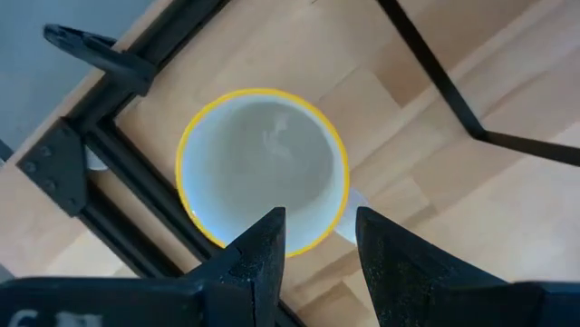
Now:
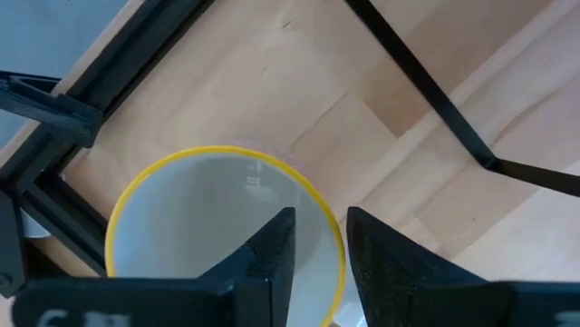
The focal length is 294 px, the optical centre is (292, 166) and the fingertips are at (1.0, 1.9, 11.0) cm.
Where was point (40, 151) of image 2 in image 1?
[103, 97]
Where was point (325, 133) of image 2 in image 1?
[339, 100]
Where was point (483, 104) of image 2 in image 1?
[478, 81]
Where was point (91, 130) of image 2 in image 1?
[146, 81]
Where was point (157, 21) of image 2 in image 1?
out of view
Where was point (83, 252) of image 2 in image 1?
[135, 187]
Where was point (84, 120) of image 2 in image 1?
[142, 73]
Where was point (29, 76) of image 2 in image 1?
[95, 35]
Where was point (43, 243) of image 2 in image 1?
[99, 177]
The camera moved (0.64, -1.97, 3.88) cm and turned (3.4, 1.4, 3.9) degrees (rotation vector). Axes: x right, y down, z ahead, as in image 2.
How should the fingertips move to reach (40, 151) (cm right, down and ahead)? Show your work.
In image 1: (103, 97)
Lens distortion: small
With the camera's turn undone = (103, 97) rotated by (-3.4, -1.4, -3.9) degrees = (91, 127)
Disparity in x = 91 - 40 = 51 px
Pixels from centre = 91 - 292 = -201 px
Depth = (focal length × move right - pixels from centre × move ahead) / disparity = (294 × 0.64 - (-201) × 3.88) / 51 = (188.16 - (-779.88)) / 51 = 968.04 / 51 = 19.0 cm
Right of the camera ≈ -16.5 cm
Down from the camera ≈ -1.0 cm
Offset = (right, down, depth) - fingertips = (-16.5, -1.0, 19.0) - (1.0, 1.9, 11.0) = (-17.5, -2.9, 8.0) cm
Between the fingers? no
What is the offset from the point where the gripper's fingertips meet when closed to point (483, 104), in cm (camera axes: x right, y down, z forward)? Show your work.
In image 1: (478, 81)
Lens distortion: small
With the camera's turn undone = (478, 81) rotated by (-3.4, -1.4, -3.9) degrees = (460, 89)
Disparity in x = 460 - 483 = -23 px
Pixels from centre = 460 - 292 = 168 px
Depth = (focal length × move right - pixels from centre × move ahead) / disparity = (294 × 0.64 - 168 × 3.88) / (-23) = (188.16 - 651.84) / (-23) = -463.68 / (-23) = 20.2 cm
Right of the camera ≈ 13.3 cm
Down from the camera ≈ -4.4 cm
Offset = (right, down, depth) - fingertips = (13.3, -4.4, 20.2) - (1.0, 1.9, 11.0) = (12.3, -6.3, 9.2) cm
Between the fingers? no
